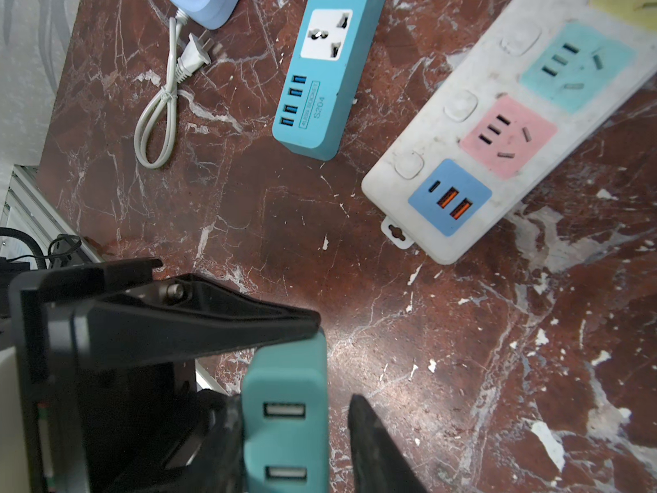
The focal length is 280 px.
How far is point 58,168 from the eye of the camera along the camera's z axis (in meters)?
0.396

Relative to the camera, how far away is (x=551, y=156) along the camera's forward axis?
16.9cm

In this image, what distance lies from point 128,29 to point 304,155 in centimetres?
32.5

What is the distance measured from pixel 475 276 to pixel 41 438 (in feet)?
0.779

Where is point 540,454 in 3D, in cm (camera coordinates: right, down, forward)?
(13.3, 12.4, 19.5)

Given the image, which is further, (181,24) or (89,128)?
(89,128)

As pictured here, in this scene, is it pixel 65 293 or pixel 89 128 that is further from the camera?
pixel 89 128

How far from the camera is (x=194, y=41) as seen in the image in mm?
276

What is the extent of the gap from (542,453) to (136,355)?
0.797 feet

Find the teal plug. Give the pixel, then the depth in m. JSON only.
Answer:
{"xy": [286, 383], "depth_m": 0.080}

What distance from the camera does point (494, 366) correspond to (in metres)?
0.204

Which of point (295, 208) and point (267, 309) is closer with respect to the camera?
point (267, 309)

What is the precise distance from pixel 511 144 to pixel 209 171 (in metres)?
0.261

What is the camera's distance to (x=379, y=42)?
0.232m

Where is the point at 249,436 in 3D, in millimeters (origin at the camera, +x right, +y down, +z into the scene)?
(-24, 52, 79)

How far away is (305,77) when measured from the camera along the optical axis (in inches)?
8.71

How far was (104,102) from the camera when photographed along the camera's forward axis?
35.6 centimetres

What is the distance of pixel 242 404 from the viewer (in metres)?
0.081
